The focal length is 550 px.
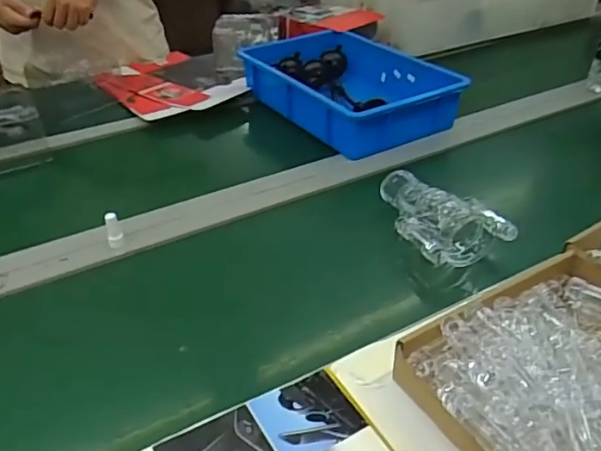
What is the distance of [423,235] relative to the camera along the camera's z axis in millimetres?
712

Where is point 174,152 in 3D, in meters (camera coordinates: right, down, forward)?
(-0.250, -0.145, 1.092)

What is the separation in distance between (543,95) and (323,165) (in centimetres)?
54.5

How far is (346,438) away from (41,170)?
0.743 meters

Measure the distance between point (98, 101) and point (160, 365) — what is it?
59.6cm

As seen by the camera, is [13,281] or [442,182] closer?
[13,281]

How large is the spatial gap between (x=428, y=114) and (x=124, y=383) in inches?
27.49

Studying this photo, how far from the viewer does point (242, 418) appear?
520 millimetres

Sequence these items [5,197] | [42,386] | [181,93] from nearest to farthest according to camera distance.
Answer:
1. [42,386]
2. [5,197]
3. [181,93]

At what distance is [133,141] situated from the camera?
1051 mm

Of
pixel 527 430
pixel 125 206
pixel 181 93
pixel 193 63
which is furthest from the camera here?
pixel 193 63

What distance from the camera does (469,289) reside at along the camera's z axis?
2.303 feet

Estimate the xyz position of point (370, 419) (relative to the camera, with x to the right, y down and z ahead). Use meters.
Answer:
(0.066, 0.184, 0.522)

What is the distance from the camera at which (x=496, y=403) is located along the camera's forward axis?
459mm

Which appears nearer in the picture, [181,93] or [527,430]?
[527,430]

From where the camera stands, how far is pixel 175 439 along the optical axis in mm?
497

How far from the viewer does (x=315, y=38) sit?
3.998 ft

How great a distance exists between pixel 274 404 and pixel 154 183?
2.162 ft

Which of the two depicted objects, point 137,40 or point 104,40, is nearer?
point 104,40

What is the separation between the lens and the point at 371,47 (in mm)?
1213

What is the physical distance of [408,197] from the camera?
30.71 inches

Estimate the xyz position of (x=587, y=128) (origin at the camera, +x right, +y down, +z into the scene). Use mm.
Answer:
(583, -197, 1126)

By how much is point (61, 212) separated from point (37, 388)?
0.317 metres
